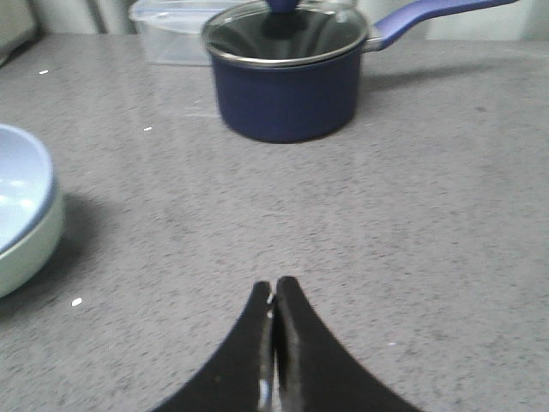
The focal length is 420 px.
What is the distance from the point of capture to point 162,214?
36.5 centimetres

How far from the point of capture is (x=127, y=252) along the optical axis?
0.334 m

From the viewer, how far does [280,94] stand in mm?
394

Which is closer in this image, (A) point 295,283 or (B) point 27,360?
(A) point 295,283

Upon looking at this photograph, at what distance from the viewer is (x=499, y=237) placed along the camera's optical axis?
1.065ft

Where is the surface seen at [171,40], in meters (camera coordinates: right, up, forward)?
(-0.133, 0.204, 0.560)

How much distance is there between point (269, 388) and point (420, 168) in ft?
1.174

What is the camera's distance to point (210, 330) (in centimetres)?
27.8

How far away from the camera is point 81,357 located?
0.886 feet

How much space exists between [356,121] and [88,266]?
300 millimetres

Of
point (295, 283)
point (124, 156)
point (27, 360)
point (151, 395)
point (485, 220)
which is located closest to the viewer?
point (295, 283)

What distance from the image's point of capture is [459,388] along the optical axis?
0.242 m

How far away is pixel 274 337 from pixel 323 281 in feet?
0.718

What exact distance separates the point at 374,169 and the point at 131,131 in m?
0.266

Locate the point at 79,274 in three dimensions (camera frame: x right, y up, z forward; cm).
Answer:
(-14.5, -5.9, 32.1)

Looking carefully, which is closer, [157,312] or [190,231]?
[157,312]

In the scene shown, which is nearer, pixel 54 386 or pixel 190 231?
pixel 54 386

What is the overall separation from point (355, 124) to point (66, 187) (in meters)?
0.296

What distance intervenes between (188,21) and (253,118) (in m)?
0.195

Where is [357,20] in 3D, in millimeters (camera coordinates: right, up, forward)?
(87, 178, 431)

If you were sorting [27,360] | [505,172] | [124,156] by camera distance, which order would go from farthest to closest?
[124,156], [505,172], [27,360]

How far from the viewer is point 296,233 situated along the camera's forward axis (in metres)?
0.339

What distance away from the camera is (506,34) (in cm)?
59.0
